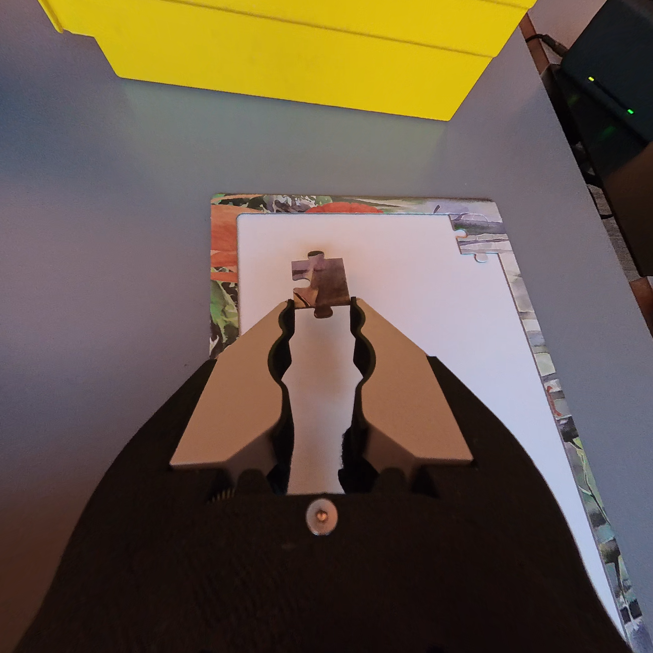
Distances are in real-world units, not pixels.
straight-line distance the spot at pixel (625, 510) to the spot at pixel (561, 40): 47 cm
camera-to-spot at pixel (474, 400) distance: 8 cm
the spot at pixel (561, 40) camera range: 31 cm
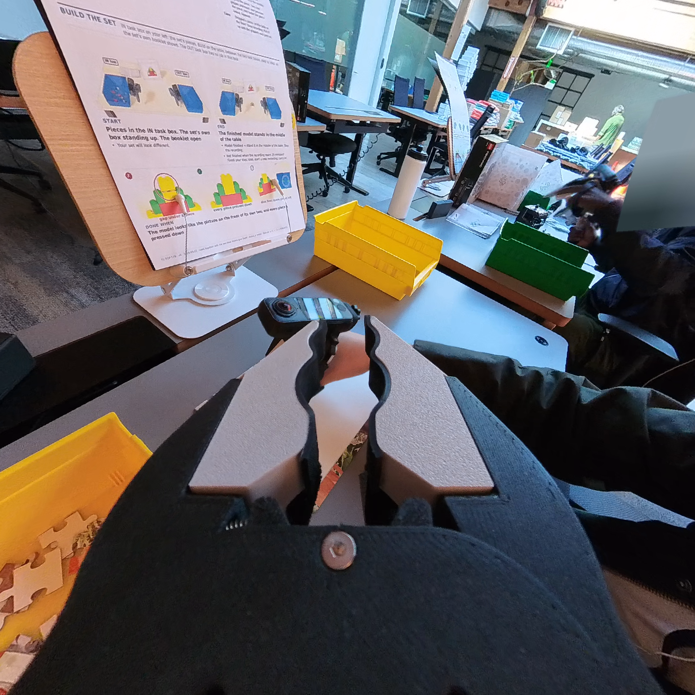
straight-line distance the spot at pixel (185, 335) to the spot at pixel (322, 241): 41 cm
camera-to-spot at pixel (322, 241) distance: 74 cm
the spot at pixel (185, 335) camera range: 49 cm
